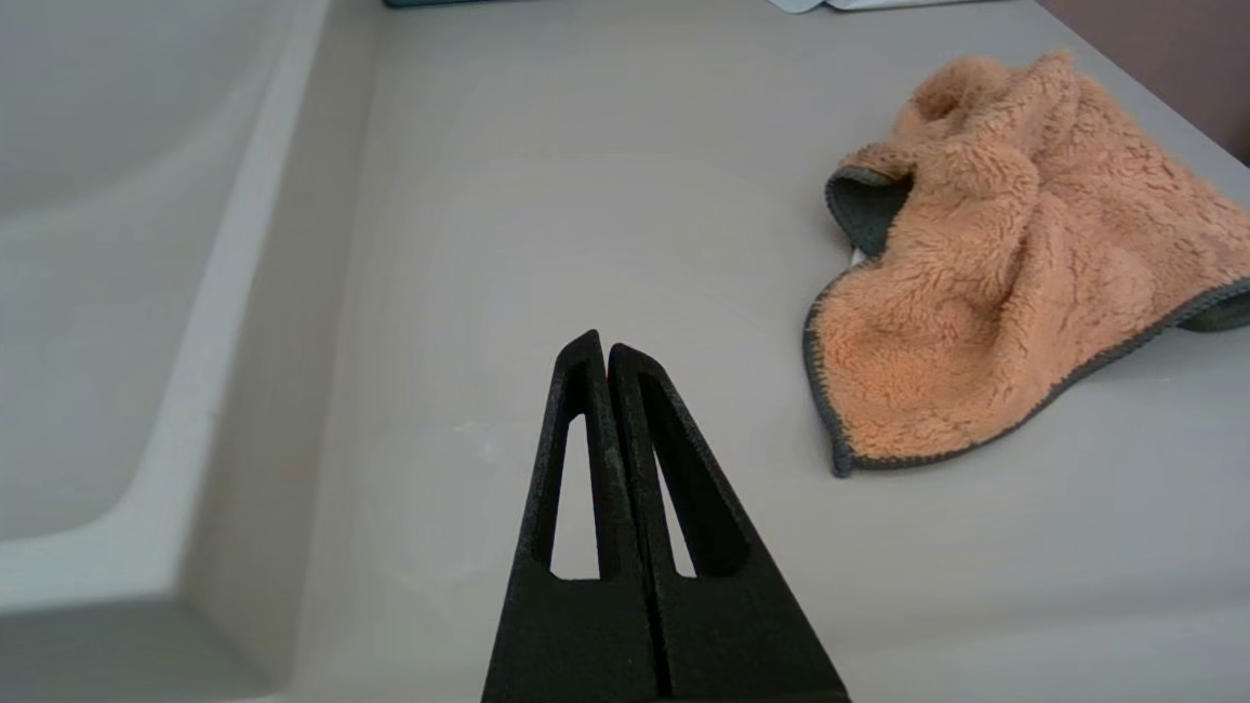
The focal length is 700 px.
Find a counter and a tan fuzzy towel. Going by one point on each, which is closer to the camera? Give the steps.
Counter: pixel (570, 194), depth ≈ 29.2 cm
Tan fuzzy towel: pixel (1002, 280), depth ≈ 22.1 cm
Depths: 22.1 < 29.2
Closer: tan fuzzy towel
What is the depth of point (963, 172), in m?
0.224
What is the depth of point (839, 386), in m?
0.222
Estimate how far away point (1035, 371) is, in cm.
21.2
